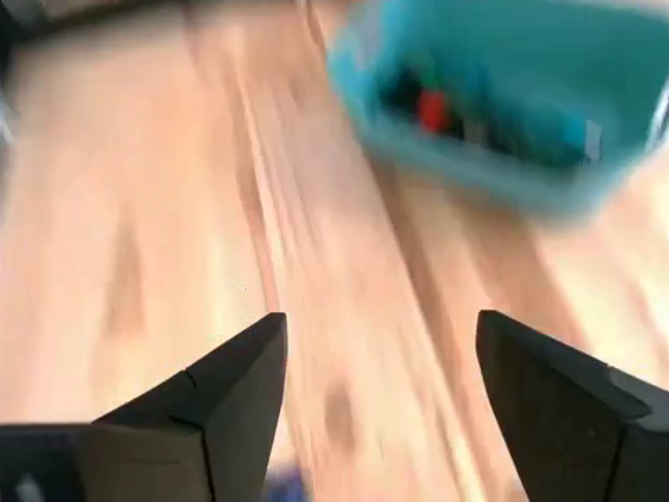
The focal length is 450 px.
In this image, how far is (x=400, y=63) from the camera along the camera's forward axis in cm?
35.5

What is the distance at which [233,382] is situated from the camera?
0.229ft

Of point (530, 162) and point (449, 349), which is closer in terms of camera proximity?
point (449, 349)

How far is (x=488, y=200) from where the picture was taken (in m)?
0.316

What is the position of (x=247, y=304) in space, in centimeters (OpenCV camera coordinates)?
(-5.8, 3.6, 30.6)

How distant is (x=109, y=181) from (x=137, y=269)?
9.8cm

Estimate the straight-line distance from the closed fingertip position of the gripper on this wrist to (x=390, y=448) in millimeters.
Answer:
167

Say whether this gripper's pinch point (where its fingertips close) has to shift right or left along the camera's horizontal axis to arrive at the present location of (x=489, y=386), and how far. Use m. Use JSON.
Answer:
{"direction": "right", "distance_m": 0.020}

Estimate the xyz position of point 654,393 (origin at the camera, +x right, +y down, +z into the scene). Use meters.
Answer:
(0.046, 0.021, 0.064)

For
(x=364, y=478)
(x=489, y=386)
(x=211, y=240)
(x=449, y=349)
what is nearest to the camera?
(x=489, y=386)

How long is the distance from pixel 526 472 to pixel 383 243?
0.770ft

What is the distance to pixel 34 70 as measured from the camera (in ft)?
1.582

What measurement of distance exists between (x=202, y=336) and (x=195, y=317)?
1.6 cm

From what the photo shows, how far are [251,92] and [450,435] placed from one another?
1.067ft

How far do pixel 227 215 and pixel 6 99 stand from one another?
29.3cm

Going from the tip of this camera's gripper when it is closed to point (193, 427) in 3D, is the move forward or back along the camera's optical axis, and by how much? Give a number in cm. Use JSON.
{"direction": "back", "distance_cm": 5.2}

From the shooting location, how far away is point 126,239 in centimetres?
34.9

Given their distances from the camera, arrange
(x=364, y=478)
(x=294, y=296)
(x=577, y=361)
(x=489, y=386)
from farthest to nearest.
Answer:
(x=294, y=296) > (x=364, y=478) > (x=489, y=386) > (x=577, y=361)

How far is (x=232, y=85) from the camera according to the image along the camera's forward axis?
41.9cm

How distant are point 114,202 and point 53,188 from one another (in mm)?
66

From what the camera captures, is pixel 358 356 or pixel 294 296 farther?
pixel 294 296

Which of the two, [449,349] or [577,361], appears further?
[449,349]

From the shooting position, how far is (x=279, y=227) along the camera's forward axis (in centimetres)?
33.2

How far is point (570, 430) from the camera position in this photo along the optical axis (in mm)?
68

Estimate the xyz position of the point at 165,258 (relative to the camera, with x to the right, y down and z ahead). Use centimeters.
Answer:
(-12.4, 0.6, 33.5)

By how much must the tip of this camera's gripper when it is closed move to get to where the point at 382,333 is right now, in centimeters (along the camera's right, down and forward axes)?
(1.7, 3.3, 17.2)

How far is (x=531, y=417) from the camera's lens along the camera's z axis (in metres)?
0.080
